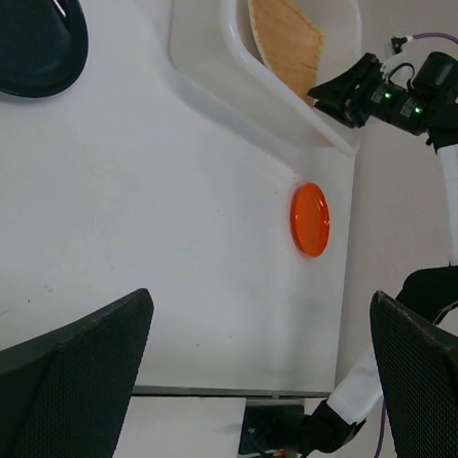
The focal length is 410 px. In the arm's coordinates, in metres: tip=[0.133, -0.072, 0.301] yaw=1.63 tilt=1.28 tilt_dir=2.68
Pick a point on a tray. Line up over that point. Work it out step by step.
Tray: pixel (205, 49)
Spot straight below the gripper: left of the picture
Error right in the picture ≈ 0.213 m
Error up in the picture ≈ 0.282 m
Picture right, in the arm's axes = (cos(yaw), sin(yaw)) = (cos(1.63), sin(1.63)) = (-0.059, 0.998)
Picture up, in the arm's axes = (-sin(yaw), cos(yaw)) = (-0.998, -0.059)
Move = error right × picture right + error up × picture up = 0.213 × (-0.059, 0.998) + 0.282 × (-0.998, -0.059) = (-0.294, 0.196) m
Target = tip + move = (0.133, -0.072) + (-0.294, 0.196) = (-0.161, 0.124) m
Distance to move = √((-0.294)² + 0.196²) = 0.353 m
Lined up already (within 0.02 m)? 0.353 ≥ 0.02, so no
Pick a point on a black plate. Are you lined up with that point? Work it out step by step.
Black plate: pixel (12, 40)
Spot straight below the gripper: left of the picture
Error right in the picture ≈ 0.036 m
Error up in the picture ≈ 0.214 m
Picture right, in the arm's axes = (cos(yaw), sin(yaw)) = (cos(1.63), sin(1.63)) = (-0.059, 0.998)
Picture up, in the arm's axes = (-sin(yaw), cos(yaw)) = (-0.998, -0.059)
Move = error right × picture right + error up × picture up = 0.036 × (-0.059, 0.998) + 0.214 × (-0.998, -0.059) = (-0.216, 0.023) m
Target = tip + move = (0.133, -0.072) + (-0.216, 0.023) = (-0.083, -0.049) m
Distance to move = √((-0.216)² + 0.023²) = 0.217 m
Lined up (within 0.02 m)? 0.217 ≥ 0.02, so no
